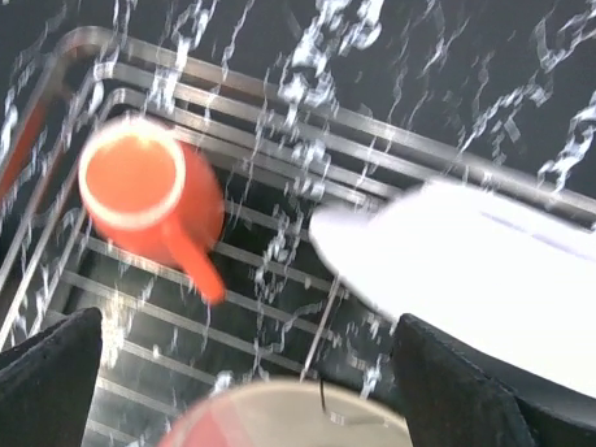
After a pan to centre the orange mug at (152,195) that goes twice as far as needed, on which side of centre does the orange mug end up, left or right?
Right
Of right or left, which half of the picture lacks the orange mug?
Right
